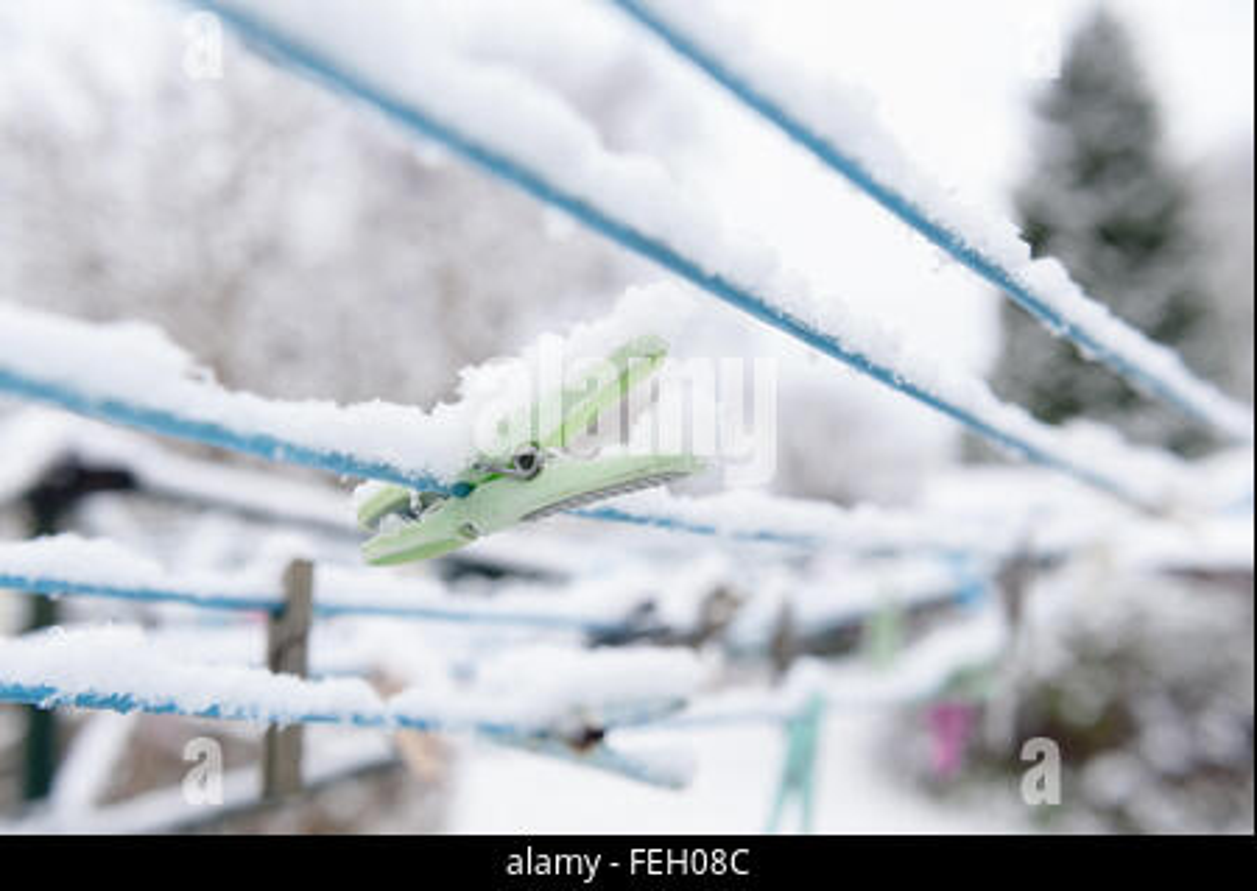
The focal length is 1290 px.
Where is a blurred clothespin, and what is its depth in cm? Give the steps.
Location: (800, 766)
Edge pixels: (775, 830), (814, 694)
Size in pixels = √((814 − 775)² + (830 − 694)²) = 141 px
Physical size ≈ 5.9 cm
Depth = focal length × physical size ÷ size in pixels = 1290 × 5.9 ÷ 141 = 54.0 cm
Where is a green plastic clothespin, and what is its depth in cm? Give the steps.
Location: (526, 470)
Edge pixels: (364, 554), (666, 356)
Size in pixels = √((666 − 364)² + (554 − 356)²) = 361 px
Physical size ≈ 8.3 cm
Depth = focal length × physical size ÷ size in pixels = 1290 × 8.3 ÷ 361 = 29.7 cm
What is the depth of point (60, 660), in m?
0.318
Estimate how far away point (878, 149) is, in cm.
27.6
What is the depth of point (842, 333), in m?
0.297
